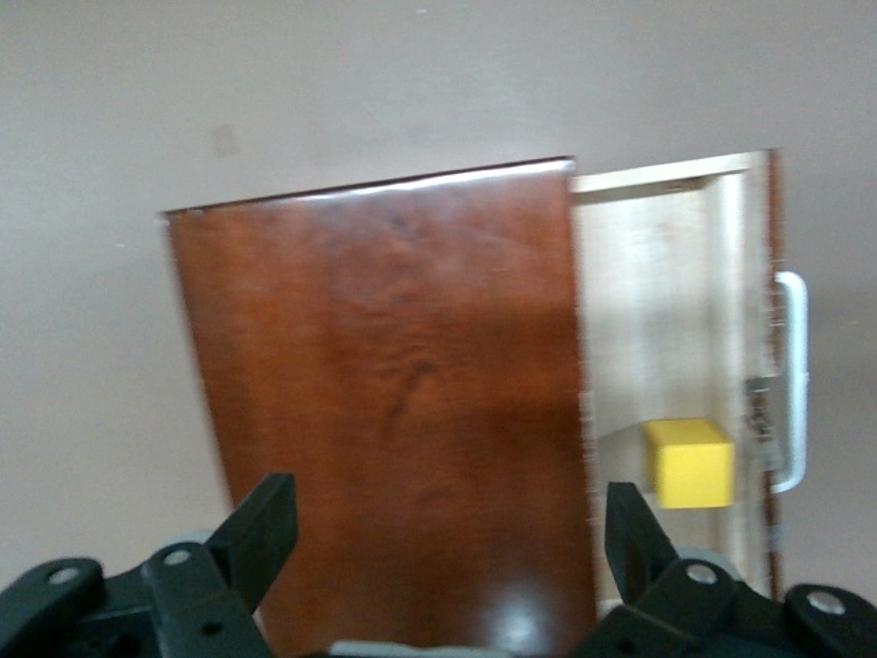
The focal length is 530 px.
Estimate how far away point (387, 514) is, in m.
0.368
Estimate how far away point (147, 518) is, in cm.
65.0
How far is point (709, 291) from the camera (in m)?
0.504
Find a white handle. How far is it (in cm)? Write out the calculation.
Location: (792, 284)
Edge pixels: (789, 488), (792, 273)
Apparent span = √((792 − 789)² + (488 − 273)²) = 215 px
Real span ≈ 21.9 cm
Depth = focal length × real span / apparent span = 530 × 21.9 / 215 = 54.0 cm
